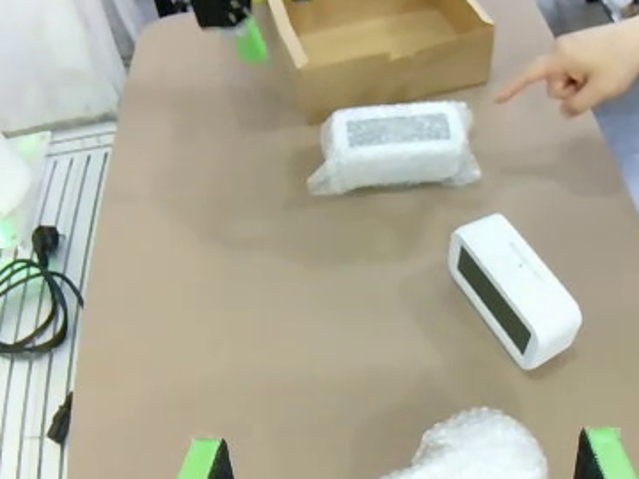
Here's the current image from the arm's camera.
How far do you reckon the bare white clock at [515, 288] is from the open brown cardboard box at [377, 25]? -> about 50.8 cm
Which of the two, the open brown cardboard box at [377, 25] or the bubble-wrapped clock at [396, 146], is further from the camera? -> the open brown cardboard box
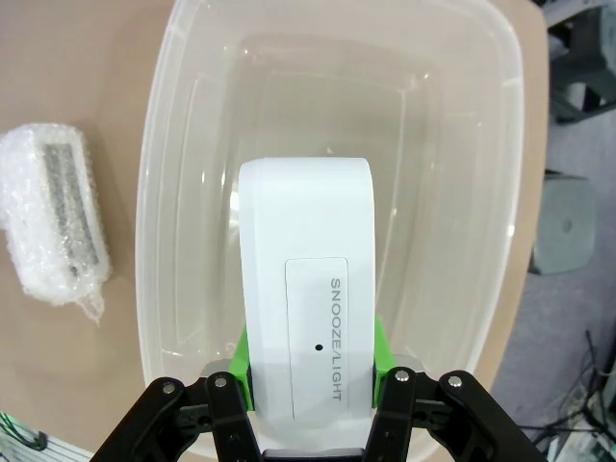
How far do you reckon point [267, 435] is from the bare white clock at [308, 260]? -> about 7.1 cm
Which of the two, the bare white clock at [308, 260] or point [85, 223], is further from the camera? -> point [85, 223]
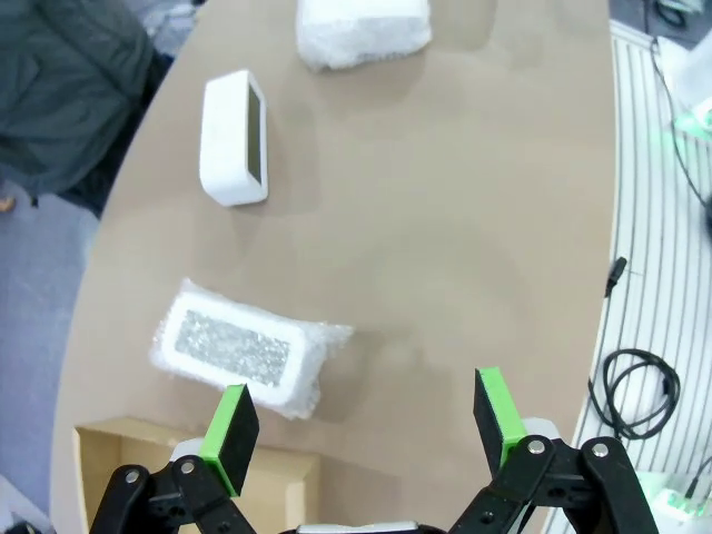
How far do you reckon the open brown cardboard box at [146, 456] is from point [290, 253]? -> about 29.0 cm
